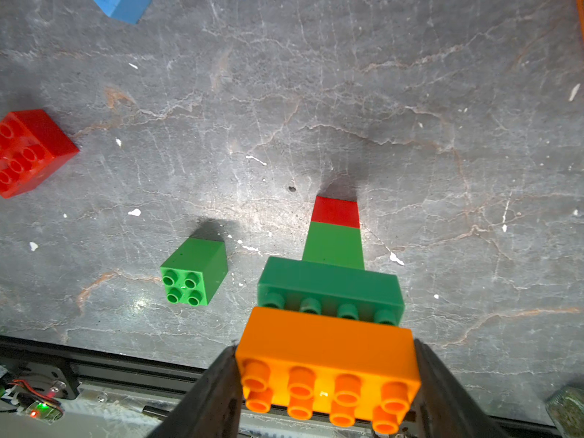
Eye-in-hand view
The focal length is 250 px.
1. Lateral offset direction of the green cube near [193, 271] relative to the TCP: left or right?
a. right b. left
b. left
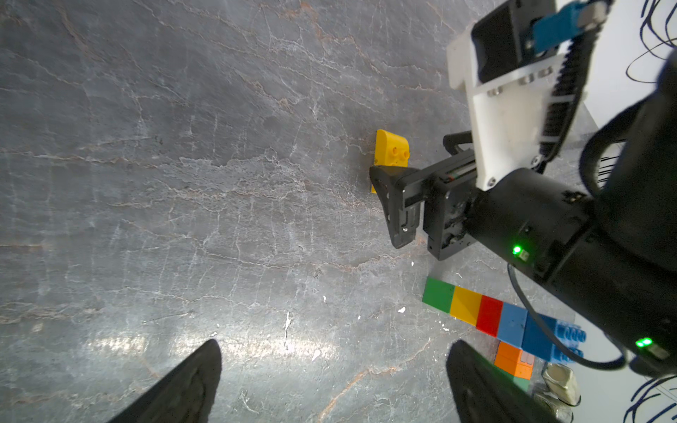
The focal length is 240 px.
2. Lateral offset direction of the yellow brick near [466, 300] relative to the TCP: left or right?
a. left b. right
b. right
